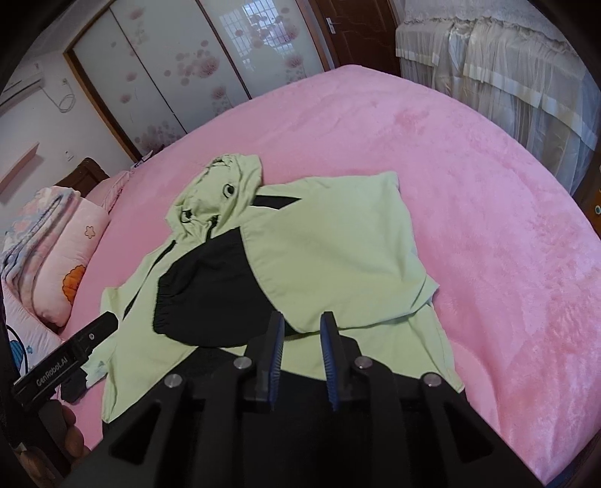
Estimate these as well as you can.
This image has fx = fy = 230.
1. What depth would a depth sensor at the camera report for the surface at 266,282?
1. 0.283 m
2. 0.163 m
1
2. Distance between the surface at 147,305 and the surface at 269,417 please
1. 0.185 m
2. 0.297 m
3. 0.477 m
2
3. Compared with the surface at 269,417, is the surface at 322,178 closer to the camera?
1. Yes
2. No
2
